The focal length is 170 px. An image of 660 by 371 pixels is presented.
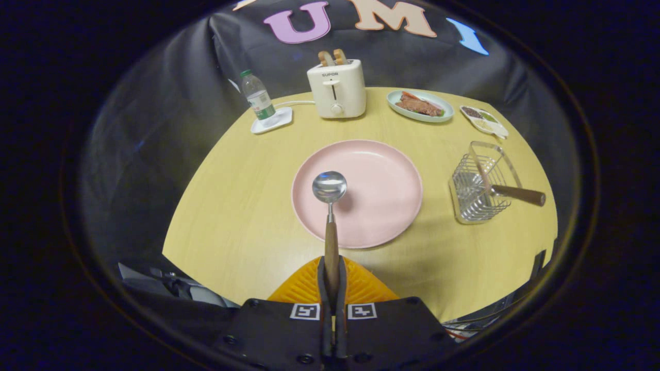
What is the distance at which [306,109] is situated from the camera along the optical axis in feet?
1.652

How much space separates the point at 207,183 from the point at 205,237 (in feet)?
0.622

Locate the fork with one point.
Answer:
(510, 193)

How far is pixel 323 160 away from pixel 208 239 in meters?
0.313

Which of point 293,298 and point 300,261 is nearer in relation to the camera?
point 293,298

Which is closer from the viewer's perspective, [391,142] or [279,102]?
[391,142]

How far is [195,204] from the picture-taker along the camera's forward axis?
337 millimetres

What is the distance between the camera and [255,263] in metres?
0.234

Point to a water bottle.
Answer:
(258, 98)

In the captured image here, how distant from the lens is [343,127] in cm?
40.1

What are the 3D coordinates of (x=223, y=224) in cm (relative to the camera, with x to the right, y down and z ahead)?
(-22.7, 7.6, 28.9)

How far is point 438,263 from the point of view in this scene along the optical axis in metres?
0.185

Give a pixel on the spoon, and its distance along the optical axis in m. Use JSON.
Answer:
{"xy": [330, 199], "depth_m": 0.205}

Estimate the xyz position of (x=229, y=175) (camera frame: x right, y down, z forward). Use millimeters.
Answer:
(-266, -50, 372)

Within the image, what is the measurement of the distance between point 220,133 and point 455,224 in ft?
3.875

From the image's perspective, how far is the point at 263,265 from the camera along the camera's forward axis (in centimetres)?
23.0

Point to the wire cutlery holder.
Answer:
(477,190)

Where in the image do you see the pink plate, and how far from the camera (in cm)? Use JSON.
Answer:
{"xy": [381, 206], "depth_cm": 25.1}

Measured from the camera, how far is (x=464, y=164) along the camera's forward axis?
0.194m

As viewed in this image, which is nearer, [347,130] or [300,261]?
[300,261]

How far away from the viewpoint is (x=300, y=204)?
26.8 centimetres

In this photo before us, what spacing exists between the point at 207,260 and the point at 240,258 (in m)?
0.098

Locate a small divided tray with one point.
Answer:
[484,121]
